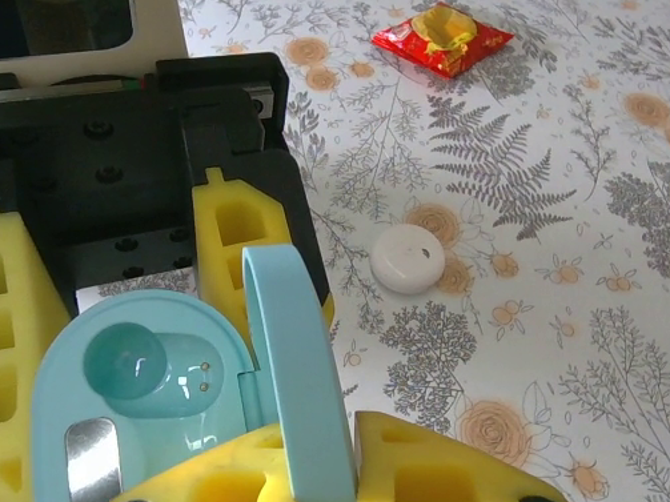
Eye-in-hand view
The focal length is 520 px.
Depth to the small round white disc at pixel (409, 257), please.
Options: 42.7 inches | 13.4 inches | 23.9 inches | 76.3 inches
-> 13.4 inches
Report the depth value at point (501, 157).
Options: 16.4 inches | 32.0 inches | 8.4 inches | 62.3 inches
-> 16.4 inches
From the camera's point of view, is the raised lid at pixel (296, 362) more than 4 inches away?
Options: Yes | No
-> No
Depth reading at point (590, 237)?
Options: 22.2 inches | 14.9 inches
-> 14.9 inches
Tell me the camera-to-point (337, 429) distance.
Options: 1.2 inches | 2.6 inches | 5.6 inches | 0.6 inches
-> 2.6 inches
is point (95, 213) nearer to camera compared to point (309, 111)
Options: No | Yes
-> Yes
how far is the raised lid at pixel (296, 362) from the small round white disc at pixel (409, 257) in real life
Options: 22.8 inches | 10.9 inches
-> 10.9 inches
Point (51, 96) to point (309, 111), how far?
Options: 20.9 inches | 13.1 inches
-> 13.1 inches
